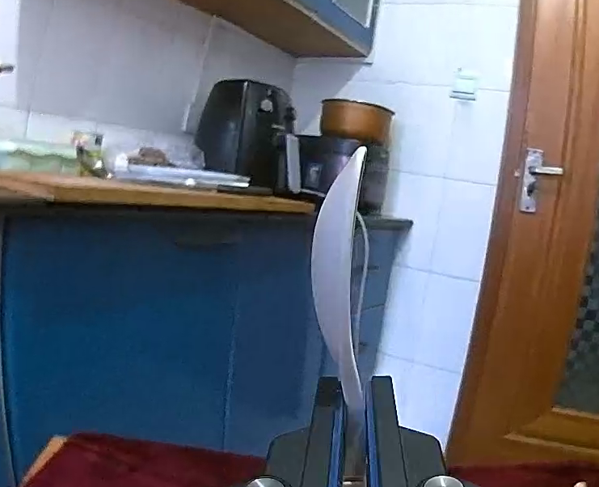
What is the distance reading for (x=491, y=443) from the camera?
1.340 meters

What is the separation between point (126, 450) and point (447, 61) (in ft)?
4.803

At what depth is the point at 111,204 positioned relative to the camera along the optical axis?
0.635 m

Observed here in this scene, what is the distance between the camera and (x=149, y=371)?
2.479 ft

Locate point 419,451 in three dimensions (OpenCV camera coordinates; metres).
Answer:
(0.024, 0.042, 0.093)

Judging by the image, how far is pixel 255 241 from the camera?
943 millimetres

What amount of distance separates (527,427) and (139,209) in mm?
1231

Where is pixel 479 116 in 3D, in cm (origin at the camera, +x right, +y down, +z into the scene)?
(54.5, -39.7, 142.9)

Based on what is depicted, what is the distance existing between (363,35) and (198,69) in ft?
1.825

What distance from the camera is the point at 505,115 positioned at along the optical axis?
1384 millimetres

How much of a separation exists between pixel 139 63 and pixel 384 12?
2.847ft

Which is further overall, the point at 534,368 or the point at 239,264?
the point at 534,368

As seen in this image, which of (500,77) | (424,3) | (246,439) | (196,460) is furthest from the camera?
(424,3)

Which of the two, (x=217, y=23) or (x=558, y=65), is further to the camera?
(x=217, y=23)

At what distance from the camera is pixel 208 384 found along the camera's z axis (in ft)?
2.913

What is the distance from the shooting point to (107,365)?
681 mm

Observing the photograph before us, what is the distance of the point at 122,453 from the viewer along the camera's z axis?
38.3 cm

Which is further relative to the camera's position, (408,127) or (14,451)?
(408,127)

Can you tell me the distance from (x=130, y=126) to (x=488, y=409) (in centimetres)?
127.9

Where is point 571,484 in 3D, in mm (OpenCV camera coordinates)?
(261, 237, 395)

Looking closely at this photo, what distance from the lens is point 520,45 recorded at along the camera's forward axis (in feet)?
4.268

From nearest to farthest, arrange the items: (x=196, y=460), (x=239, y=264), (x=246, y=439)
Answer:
(x=196, y=460)
(x=239, y=264)
(x=246, y=439)

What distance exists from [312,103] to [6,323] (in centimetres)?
140.2
